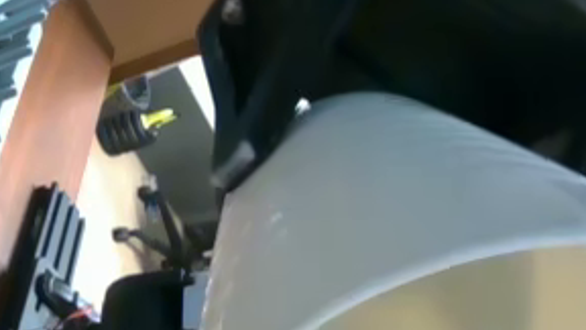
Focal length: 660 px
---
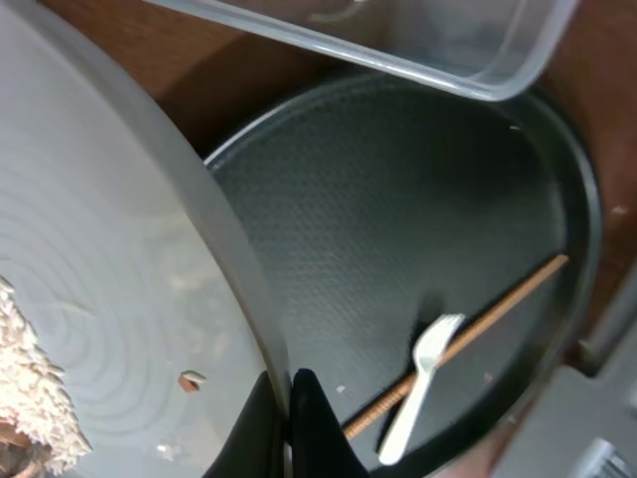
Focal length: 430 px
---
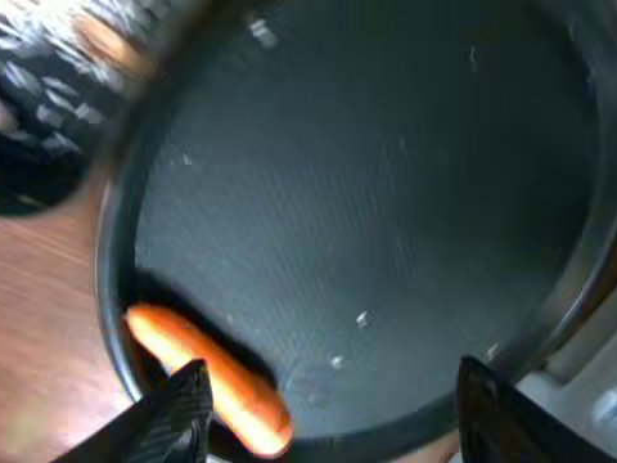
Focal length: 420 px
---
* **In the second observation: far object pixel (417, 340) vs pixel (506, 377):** pixel (506, 377)
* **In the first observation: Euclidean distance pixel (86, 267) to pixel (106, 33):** 37cm
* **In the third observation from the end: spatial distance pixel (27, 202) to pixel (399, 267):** 58cm
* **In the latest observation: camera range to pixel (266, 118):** 20cm
